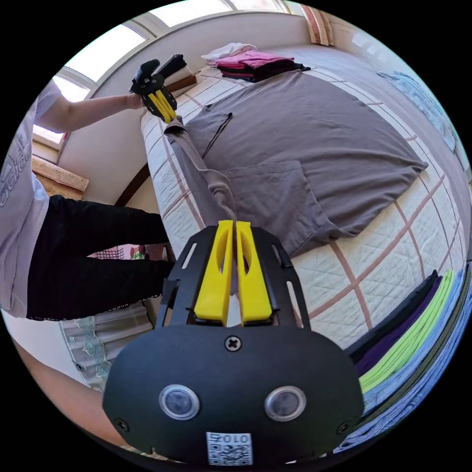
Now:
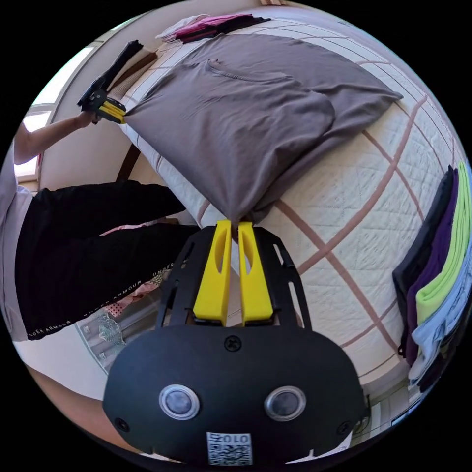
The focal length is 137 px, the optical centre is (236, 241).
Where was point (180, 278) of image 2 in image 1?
on the gripper
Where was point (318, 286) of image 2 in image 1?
hidden
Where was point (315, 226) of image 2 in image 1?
hidden
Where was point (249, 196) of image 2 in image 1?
hidden
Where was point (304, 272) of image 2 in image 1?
hidden
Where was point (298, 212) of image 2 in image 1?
hidden
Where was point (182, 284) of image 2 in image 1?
on the gripper
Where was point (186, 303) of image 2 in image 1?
on the gripper
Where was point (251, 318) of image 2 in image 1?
on the gripper
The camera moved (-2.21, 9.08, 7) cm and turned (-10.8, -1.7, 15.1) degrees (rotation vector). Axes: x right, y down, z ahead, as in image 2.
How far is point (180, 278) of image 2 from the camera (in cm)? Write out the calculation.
In image 1: it moves with the camera, so can't triangulate
Estimated depth ≈ 7.4 cm
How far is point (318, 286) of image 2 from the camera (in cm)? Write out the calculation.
In image 1: hidden, so can't triangulate
Estimated depth ≈ 15.6 cm
